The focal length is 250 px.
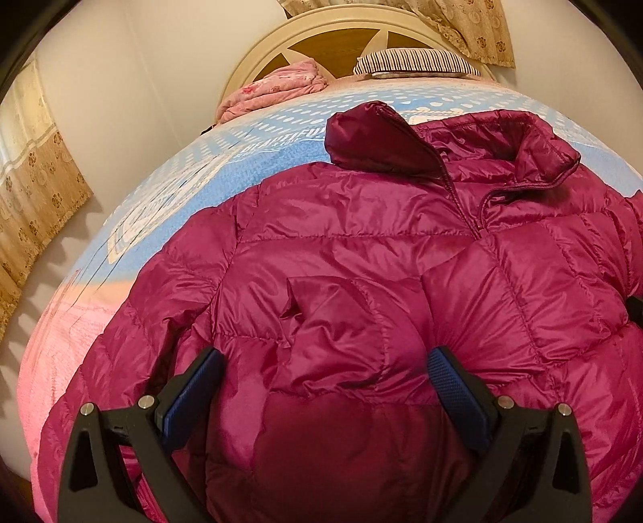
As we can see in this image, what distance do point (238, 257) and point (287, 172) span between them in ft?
0.366

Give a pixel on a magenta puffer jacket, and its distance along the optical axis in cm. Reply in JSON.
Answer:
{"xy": [361, 257], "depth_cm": 12.4}

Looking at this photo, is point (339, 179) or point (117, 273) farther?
point (117, 273)

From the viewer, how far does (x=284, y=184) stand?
196mm

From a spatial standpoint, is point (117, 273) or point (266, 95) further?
point (266, 95)

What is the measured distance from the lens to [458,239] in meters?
0.125

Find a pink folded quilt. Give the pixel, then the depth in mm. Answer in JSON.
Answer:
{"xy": [273, 93], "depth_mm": 918}

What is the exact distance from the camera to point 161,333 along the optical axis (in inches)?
4.22

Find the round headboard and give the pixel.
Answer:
(342, 36)

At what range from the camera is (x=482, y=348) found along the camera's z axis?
8.1 cm

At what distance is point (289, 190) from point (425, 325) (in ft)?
0.465

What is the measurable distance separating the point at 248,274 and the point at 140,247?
273mm

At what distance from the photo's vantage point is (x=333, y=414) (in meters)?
0.072

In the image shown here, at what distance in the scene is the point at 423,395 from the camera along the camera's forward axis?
8.0cm

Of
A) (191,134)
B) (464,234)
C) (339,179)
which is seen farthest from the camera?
(191,134)

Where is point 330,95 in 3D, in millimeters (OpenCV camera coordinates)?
(24, -658, 721)

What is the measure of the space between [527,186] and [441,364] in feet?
0.470

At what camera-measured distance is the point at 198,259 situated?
14.7cm

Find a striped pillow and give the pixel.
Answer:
[414, 62]

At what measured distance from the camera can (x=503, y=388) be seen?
0.069 metres

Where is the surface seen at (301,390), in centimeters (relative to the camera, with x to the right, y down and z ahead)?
(-0.8, 3.9, 8.0)
